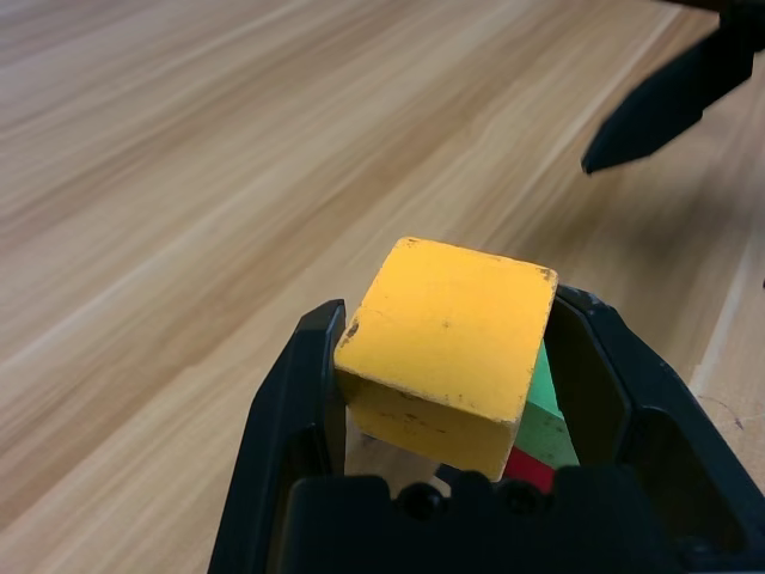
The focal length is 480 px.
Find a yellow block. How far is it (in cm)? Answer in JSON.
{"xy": [445, 349], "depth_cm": 9.6}
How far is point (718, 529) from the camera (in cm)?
6.8
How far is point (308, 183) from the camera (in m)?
0.35
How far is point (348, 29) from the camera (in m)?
0.49
